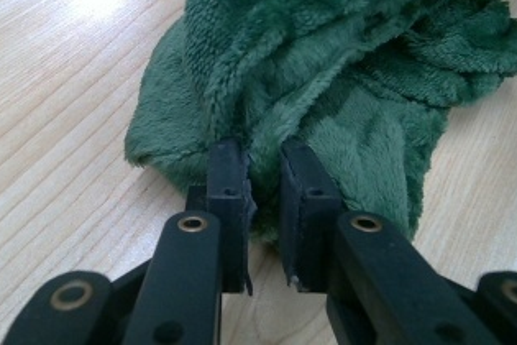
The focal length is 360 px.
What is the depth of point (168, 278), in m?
0.057
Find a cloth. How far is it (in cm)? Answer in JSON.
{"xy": [327, 46], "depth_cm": 10.8}
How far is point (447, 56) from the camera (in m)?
0.126
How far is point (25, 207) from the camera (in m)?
0.137
